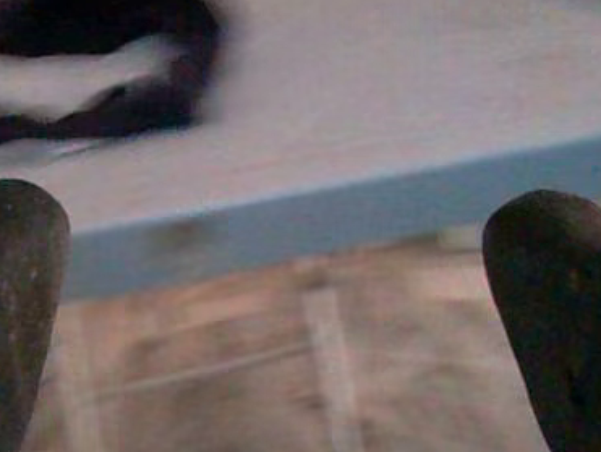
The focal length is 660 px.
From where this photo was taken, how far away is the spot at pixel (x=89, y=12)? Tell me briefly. I'd say 429 millimeters.
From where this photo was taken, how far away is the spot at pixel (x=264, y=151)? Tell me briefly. I'd say 357 millimeters.
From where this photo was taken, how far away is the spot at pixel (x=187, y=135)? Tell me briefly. I'd say 381 millimeters.
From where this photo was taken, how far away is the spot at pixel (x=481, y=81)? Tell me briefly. I'd say 431 millimeters.
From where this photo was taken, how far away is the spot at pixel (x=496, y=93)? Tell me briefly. I'd say 412 millimeters.
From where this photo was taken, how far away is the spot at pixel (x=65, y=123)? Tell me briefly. I'd say 359 millimeters.
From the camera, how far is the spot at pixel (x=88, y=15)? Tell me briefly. The depth is 429 millimeters.
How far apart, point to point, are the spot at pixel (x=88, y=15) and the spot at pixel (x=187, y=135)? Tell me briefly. Approximately 128 millimeters.
